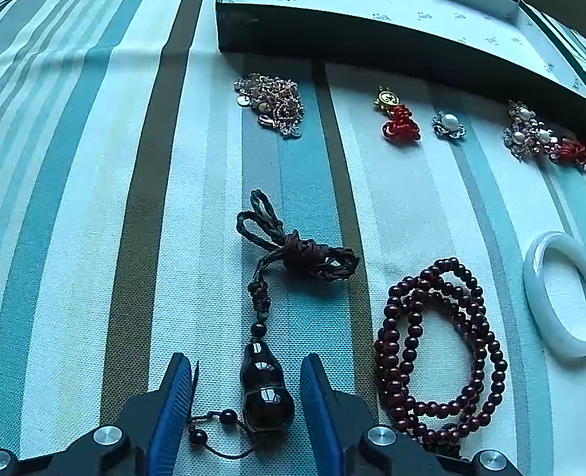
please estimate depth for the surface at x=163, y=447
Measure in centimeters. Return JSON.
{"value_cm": 7.3}
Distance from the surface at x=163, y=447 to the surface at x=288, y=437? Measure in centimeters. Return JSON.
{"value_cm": 5.3}
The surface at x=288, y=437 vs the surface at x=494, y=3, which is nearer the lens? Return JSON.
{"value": "surface at x=288, y=437"}
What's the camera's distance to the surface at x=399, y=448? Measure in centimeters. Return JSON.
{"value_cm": 7.2}
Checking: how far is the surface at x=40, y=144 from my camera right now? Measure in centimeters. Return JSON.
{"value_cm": 15.8}
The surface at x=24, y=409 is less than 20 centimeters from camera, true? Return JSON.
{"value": true}
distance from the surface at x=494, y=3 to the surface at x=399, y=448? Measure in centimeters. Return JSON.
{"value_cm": 47.3}
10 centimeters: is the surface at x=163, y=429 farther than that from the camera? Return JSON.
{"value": false}
